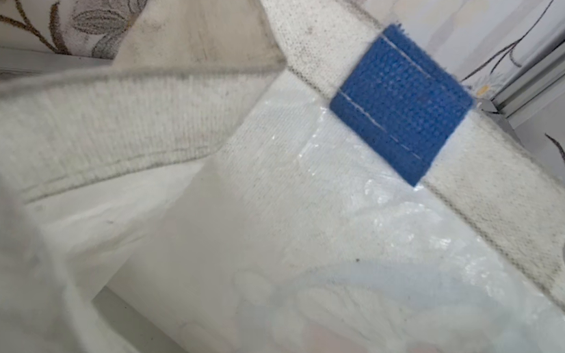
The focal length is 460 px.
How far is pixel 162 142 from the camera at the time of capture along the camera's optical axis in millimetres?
106

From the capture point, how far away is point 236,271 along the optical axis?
19.4 centimetres

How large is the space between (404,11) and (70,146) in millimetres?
542

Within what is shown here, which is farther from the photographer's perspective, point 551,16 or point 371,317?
point 551,16

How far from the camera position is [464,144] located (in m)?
0.15

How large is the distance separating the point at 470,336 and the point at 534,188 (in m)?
0.06

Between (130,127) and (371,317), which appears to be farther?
(371,317)

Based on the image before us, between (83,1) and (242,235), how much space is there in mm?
278

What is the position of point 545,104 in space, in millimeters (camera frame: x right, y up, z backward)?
(371, 102, -702)

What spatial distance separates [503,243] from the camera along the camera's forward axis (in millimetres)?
157

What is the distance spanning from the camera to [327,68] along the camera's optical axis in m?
0.14

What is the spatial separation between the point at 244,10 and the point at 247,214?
0.245 feet

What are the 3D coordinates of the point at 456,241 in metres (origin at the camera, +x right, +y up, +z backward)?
(0.055, -0.019, -0.161)

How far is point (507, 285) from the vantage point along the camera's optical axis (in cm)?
16.3

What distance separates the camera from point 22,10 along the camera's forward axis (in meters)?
0.33

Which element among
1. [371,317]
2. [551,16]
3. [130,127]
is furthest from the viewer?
[551,16]

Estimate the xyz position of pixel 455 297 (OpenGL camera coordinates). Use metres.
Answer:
(0.057, -0.038, -0.171)

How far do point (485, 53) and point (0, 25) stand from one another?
0.61 meters

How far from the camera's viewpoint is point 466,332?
0.579 ft

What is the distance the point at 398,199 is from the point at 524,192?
36 mm

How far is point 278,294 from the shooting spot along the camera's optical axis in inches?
7.69

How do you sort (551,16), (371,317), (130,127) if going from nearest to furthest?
1. (130,127)
2. (371,317)
3. (551,16)
